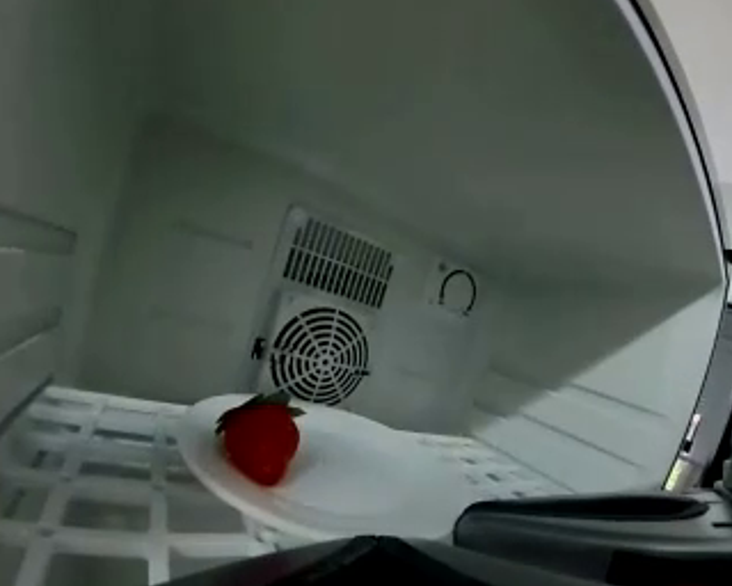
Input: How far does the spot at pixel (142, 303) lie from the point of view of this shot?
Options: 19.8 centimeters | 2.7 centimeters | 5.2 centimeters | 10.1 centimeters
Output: 19.8 centimeters
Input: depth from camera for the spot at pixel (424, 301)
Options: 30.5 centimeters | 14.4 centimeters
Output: 30.5 centimeters
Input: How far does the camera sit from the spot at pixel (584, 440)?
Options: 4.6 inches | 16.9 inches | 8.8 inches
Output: 8.8 inches
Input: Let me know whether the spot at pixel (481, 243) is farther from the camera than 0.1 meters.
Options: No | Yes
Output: Yes
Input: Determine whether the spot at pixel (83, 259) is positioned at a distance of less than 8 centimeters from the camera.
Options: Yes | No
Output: No
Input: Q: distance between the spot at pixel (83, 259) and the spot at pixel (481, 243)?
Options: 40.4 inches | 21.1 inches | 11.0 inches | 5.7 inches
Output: 11.0 inches
